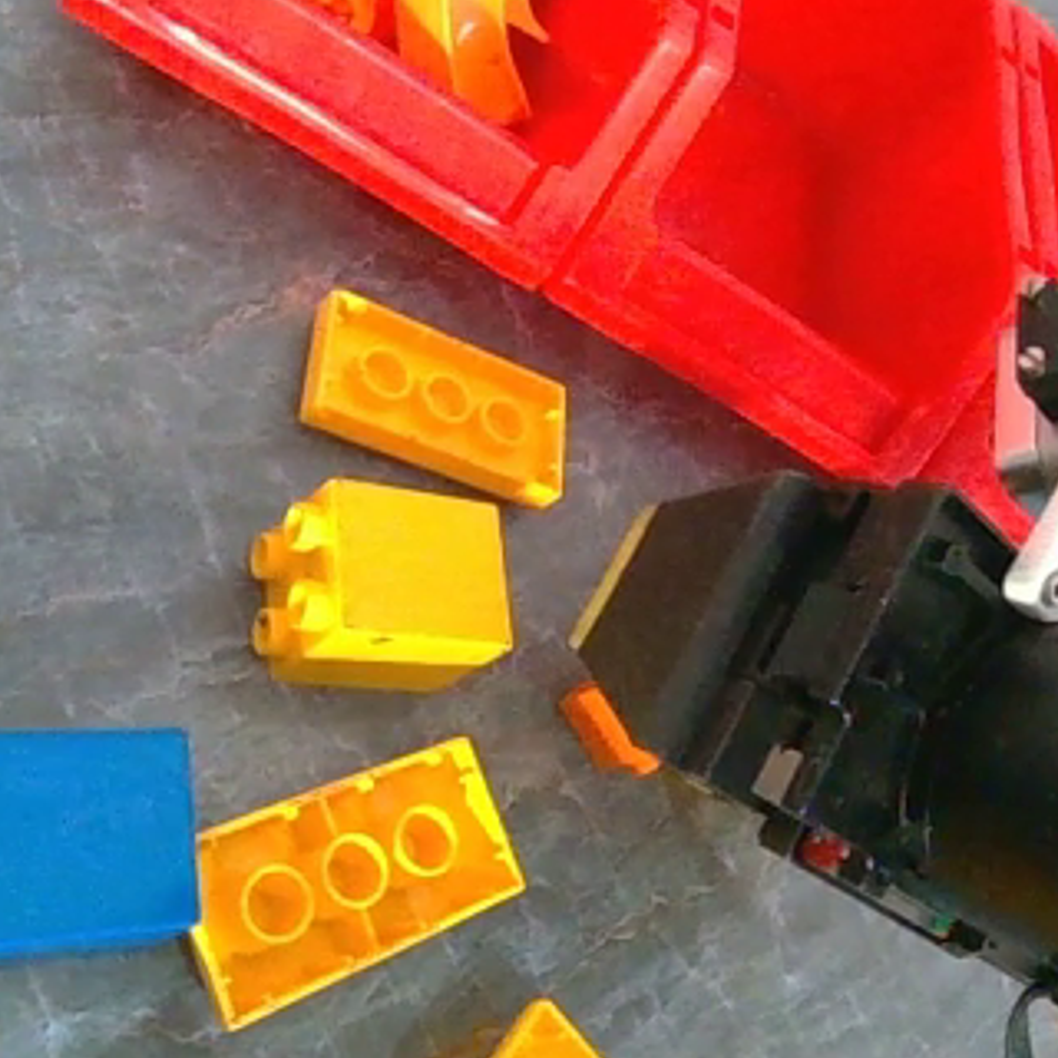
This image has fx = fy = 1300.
Question: If the image were displayed upside down on a monitor, which of the yellow lego at pixel 365,864 or the yellow brick at pixel 395,385 would a viewer see further down the screen?
A) the yellow brick
B) the yellow lego
Answer: A) the yellow brick

Question: If you guide a person sharing the camera's view toward the yellow lego at pixel 365,864 by clock directions, with 12 straight ahead, is it closer to 9 o'clock or 3 o'clock?
A) 3 o'clock
B) 9 o'clock
Answer: B) 9 o'clock

Question: Measuring in pixels up from the bottom edge of the photo, is the yellow lego at pixel 365,864 at a lesser height than the yellow brick at pixel 395,385?
A) no
B) yes
Answer: B) yes

